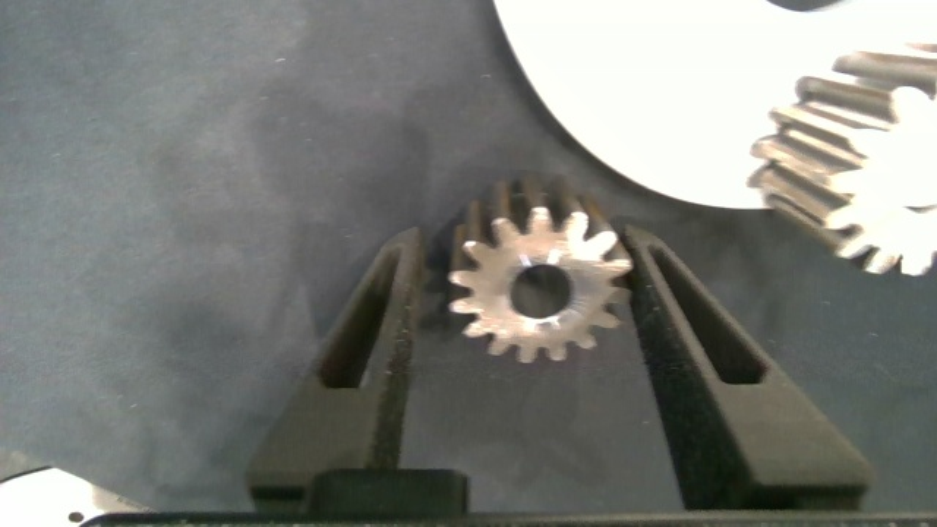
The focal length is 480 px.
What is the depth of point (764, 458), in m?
0.064
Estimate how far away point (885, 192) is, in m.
0.092
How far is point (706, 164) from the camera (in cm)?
11.5
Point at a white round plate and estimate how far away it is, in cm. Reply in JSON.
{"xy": [662, 75], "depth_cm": 10.6}
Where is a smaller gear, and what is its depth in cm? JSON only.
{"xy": [567, 255], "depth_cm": 10.4}
